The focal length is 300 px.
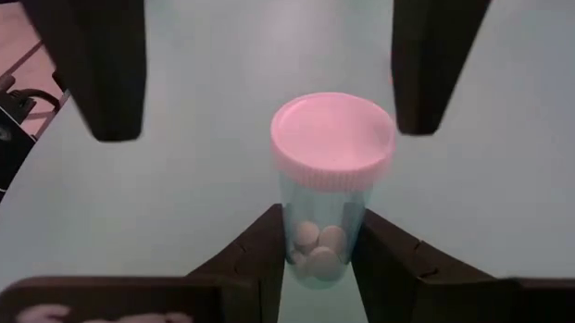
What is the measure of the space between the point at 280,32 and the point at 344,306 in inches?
10.64

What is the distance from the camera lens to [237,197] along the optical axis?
159 millimetres

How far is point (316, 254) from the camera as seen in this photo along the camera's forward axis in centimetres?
8.7

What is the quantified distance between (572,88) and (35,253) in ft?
1.14

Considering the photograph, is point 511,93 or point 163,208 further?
point 511,93

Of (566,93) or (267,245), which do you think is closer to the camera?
(267,245)

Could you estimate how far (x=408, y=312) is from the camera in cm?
6.1

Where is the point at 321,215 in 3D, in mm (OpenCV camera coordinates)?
(9, 14, 75)

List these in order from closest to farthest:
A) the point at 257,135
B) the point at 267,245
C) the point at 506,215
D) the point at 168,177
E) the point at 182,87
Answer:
1. the point at 267,245
2. the point at 506,215
3. the point at 168,177
4. the point at 257,135
5. the point at 182,87

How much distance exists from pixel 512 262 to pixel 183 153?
0.584 feet

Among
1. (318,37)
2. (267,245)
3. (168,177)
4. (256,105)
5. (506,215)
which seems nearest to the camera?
(267,245)

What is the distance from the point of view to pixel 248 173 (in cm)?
17.1

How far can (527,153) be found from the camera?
0.17 m

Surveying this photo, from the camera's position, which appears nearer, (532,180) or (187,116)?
(532,180)

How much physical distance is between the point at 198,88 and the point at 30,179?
0.12 m

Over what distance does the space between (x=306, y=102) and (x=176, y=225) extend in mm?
105

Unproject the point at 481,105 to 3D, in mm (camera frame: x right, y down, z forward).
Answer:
(133, -39, 204)

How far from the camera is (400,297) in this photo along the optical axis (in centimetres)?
6.4

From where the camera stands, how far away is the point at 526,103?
0.666ft

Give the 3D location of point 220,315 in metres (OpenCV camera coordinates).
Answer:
(-0.008, 0.019, 0.036)

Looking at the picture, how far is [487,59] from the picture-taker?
247mm

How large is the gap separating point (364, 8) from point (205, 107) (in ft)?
0.78

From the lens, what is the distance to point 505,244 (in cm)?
13.1
